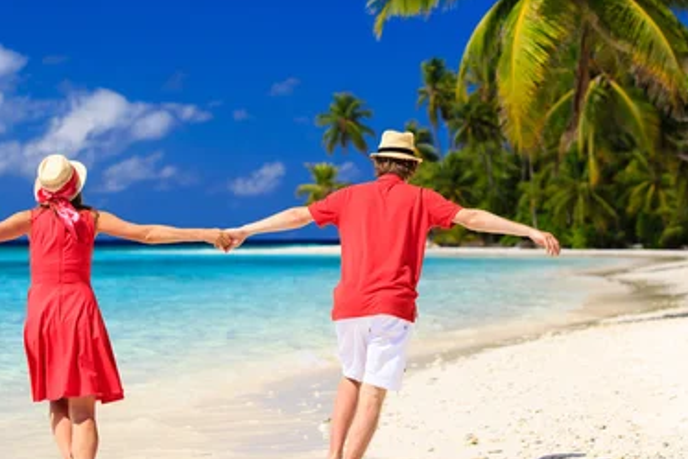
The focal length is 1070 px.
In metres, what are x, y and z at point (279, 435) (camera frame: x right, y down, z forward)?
(-0.47, 1.49, 7.79)

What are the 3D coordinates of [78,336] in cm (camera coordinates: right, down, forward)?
(-125, 50, 502)

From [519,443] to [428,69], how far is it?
69.8 metres

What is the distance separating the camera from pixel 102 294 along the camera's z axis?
30.7 m

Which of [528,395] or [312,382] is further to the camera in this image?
[312,382]

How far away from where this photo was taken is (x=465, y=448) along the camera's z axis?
6.71 meters

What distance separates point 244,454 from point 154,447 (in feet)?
2.62

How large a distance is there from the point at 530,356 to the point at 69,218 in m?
7.35

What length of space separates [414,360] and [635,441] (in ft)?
20.1

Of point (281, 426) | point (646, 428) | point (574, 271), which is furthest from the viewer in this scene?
point (574, 271)

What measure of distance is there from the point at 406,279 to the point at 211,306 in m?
18.6

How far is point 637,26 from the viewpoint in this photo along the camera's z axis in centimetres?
1525

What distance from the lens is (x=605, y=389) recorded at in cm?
873

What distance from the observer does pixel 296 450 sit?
711cm

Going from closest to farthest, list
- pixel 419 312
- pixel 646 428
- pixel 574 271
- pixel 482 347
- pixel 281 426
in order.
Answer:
pixel 646 428, pixel 281 426, pixel 482 347, pixel 419 312, pixel 574 271

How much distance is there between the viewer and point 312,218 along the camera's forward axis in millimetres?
5480

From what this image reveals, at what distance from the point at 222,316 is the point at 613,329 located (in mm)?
8639

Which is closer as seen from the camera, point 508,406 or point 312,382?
point 508,406

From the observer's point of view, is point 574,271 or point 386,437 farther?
point 574,271

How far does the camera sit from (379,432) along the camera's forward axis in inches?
297

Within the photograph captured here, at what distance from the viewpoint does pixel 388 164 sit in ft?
18.1

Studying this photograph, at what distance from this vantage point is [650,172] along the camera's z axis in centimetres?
6062

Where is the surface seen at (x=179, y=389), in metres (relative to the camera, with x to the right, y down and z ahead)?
(-1.64, 1.60, 10.75)
